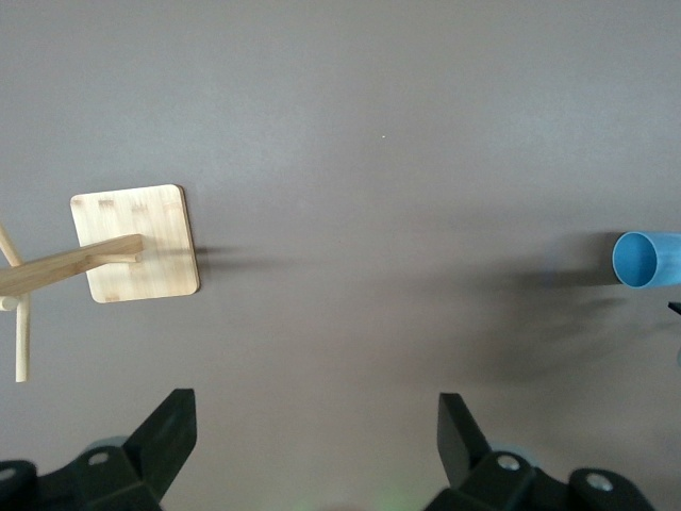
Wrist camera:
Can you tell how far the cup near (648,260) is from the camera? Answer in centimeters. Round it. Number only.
56
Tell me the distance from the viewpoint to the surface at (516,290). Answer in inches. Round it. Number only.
24
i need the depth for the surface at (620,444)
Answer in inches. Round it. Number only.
26
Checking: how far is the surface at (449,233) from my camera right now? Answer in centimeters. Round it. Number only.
59
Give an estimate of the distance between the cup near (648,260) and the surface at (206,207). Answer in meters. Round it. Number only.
0.62
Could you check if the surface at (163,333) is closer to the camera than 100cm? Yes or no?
yes
